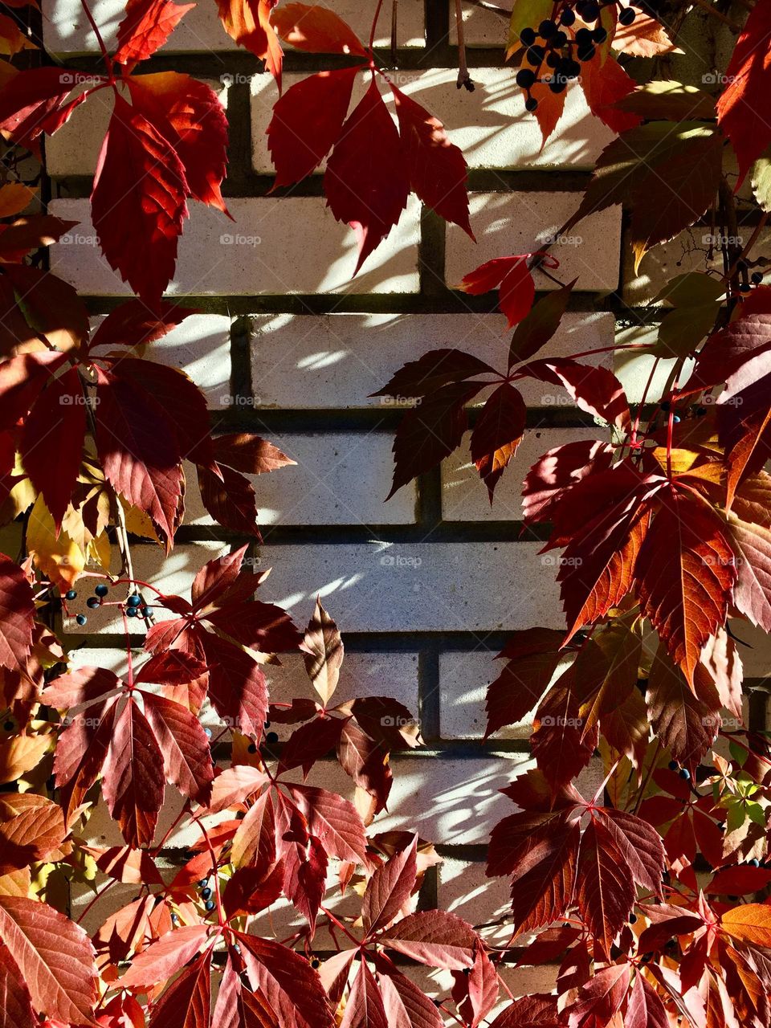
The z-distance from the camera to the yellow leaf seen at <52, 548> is 0.682 m.
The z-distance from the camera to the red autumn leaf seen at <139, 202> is 0.517 m.
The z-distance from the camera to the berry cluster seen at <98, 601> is 0.701 m.
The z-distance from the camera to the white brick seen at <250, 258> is 0.725 m.
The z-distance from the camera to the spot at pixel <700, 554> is 0.522 m.
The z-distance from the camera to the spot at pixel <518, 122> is 0.715 m.
